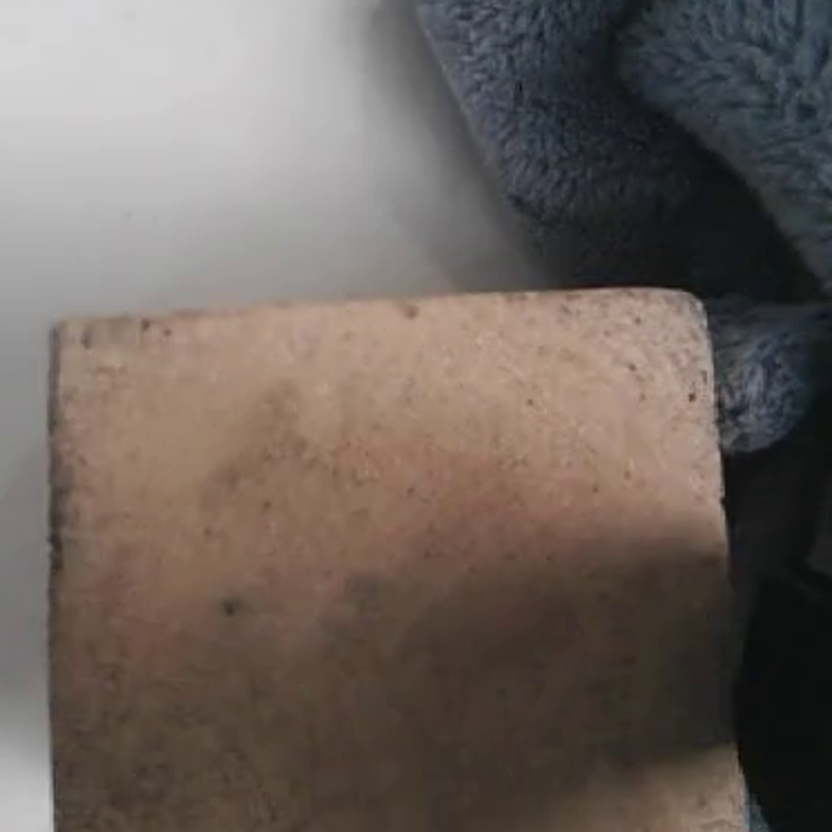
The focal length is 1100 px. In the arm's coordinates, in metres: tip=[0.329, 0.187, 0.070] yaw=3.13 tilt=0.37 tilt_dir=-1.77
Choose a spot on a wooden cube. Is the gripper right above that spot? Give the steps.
Wooden cube: at (393, 612)
Going straight down, the gripper lands at: (290, 696)
Offset right in the image: about 0.012 m
Offset up in the image: about 0.009 m
Image right, in the arm's axes = (cos(yaw), sin(yaw)) = (cos(3.13), sin(3.13)) = (-1.000, 0.012)
Image up, in the arm's axes = (-sin(yaw), cos(yaw)) = (-0.012, -1.000)
Move = offset right * image right + offset up * image up = 0.012 * (-1.000, 0.012) + 0.009 * (-0.012, -1.000) = (-0.012, -0.009) m
New position = tip + move = (0.329, 0.187) + (-0.012, -0.009) = (0.317, 0.178) m
Length of the move = sqrt((-0.012)^2 + (-0.009)^2) = 0.015 m
Lined up (within 0.02 m)? 0.015 < 0.02, so yes
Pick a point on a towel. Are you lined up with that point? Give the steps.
Towel: at (726, 103)
Going straight down, the gripper lands at: (290, 696)
Offset right in the image: about 0.065 m
Offset up in the image: about 0.077 m
Image right, in the arm's axes = (cos(yaw), sin(yaw)) = (cos(3.13), sin(3.13)) = (-1.000, 0.012)
Image up, in the arm's axes = (-sin(yaw), cos(yaw)) = (-0.012, -1.000)
Move = offset right * image right + offset up * image up = 0.065 * (-1.000, 0.012) + 0.077 * (-0.012, -1.000) = (-0.066, -0.076) m
New position = tip + move = (0.329, 0.187) + (-0.066, -0.076) = (0.263, 0.111) m
Length of the move = sqrt((-0.066)^2 + (-0.076)^2) = 0.101 m
Lined up (within 0.02 m)? 0.101 >= 0.02, so no
